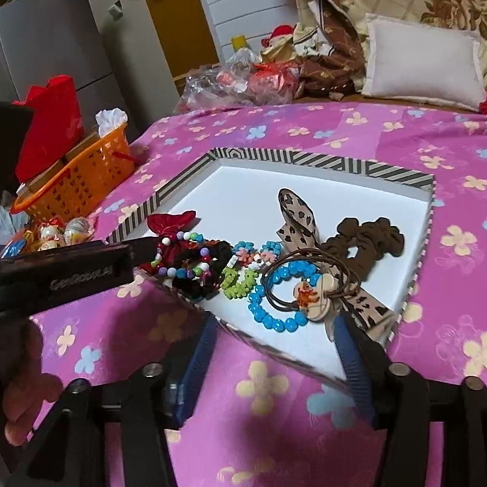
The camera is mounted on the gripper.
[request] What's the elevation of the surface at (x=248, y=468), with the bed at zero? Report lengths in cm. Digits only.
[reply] 0.0
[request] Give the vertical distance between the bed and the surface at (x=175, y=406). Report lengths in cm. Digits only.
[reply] 11.4
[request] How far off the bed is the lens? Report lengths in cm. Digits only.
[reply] 18.6
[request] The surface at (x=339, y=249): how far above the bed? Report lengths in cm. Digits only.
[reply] 1.9
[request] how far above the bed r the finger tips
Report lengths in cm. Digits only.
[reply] 7.1
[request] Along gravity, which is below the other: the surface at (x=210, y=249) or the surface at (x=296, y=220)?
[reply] surface at (x=210, y=249)
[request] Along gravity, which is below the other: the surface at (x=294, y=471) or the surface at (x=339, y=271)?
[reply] surface at (x=294, y=471)
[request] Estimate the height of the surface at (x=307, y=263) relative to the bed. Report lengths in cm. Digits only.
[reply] 2.0
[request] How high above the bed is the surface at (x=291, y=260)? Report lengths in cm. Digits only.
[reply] 2.1
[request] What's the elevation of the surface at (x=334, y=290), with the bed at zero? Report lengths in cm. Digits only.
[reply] 2.8
